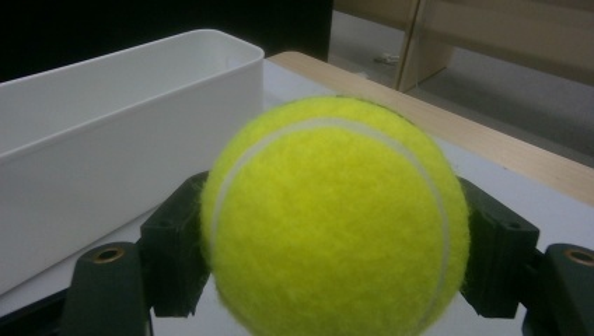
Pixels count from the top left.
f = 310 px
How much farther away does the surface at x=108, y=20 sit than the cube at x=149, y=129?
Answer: No cube in view, so I can't say.
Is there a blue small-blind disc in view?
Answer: No.
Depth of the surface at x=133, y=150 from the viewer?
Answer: 20.8 cm.
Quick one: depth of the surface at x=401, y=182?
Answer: 6.0 cm.
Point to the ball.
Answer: x=336, y=216
